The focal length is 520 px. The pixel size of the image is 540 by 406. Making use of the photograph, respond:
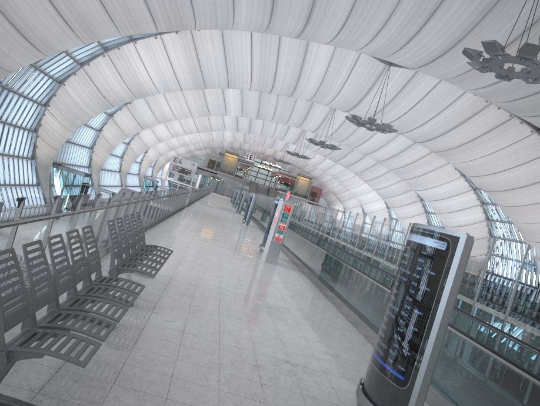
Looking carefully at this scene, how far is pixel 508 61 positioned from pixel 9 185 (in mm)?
33684

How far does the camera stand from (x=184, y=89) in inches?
1836

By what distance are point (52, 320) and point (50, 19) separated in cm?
2504

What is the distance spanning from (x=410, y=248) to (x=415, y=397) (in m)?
1.28

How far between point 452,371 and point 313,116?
5677cm

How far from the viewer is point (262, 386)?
4894 millimetres

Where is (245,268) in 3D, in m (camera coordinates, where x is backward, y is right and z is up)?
(-12.37, -0.58, -1.55)

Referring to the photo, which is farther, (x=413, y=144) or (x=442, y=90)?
(x=413, y=144)

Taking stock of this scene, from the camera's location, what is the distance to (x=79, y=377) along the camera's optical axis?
12.7 ft

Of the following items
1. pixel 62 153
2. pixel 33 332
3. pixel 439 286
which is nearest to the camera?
pixel 33 332

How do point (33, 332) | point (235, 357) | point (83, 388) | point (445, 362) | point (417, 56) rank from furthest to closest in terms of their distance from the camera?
point (417, 56)
point (445, 362)
point (235, 357)
point (83, 388)
point (33, 332)

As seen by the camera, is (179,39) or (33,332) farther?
(179,39)

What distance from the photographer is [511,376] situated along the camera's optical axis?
16.1ft

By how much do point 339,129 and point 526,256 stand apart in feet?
183

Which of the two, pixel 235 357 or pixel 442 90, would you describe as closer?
pixel 235 357

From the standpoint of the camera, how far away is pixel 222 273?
1063 centimetres

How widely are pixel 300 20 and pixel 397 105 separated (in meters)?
18.6

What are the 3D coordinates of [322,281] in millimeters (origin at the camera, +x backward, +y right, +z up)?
(-12755, 1267, -1920)

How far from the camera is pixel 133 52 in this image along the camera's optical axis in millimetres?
39849

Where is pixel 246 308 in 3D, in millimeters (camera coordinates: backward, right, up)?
(-8019, -366, -1616)

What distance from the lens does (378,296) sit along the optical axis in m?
8.92

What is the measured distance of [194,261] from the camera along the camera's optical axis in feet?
35.8

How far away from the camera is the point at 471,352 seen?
18.6 ft
